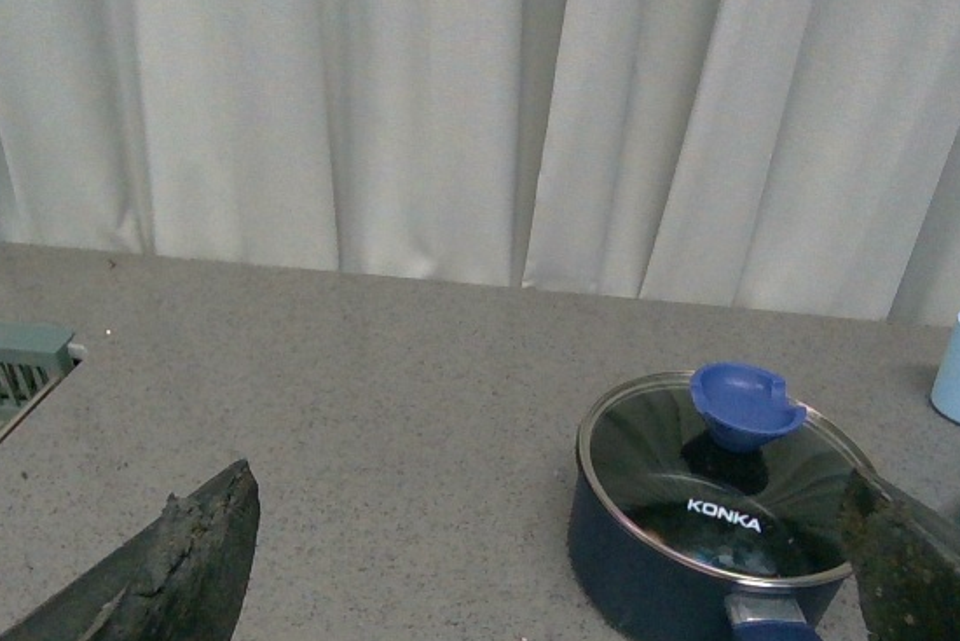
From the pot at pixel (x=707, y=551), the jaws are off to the left as seen in the photo.
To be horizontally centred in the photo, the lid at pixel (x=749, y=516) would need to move left.
